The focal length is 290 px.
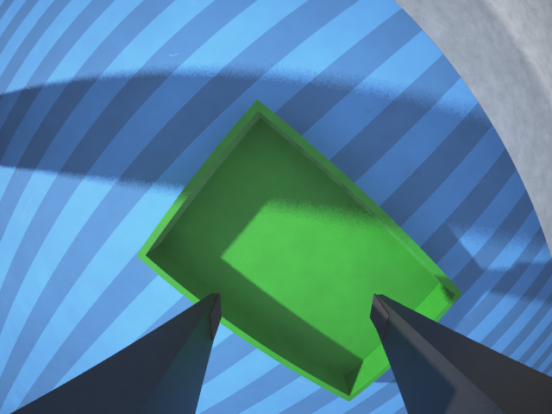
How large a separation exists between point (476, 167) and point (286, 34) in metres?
0.183

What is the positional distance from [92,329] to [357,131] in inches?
11.29

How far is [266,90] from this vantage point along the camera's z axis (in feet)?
0.611

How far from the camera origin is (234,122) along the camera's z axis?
7.47 inches

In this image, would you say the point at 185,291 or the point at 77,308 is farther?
the point at 77,308

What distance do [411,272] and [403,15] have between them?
0.206m

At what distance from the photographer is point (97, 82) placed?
18.3 cm

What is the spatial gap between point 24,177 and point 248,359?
263 millimetres

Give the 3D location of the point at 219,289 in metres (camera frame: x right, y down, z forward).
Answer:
(-0.042, 0.061, 0.205)

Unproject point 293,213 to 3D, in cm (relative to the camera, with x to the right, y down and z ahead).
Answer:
(1.2, 0.4, 19.6)

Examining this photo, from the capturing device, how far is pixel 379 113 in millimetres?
189

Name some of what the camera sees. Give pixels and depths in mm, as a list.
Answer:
- tray [293,254]: 201 mm

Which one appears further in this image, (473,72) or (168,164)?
(473,72)

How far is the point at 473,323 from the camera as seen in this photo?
218 mm

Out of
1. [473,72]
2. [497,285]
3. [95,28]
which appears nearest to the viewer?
[95,28]

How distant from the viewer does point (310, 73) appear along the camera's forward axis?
185 mm

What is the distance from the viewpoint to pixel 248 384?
223 millimetres

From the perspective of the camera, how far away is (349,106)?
0.188 m
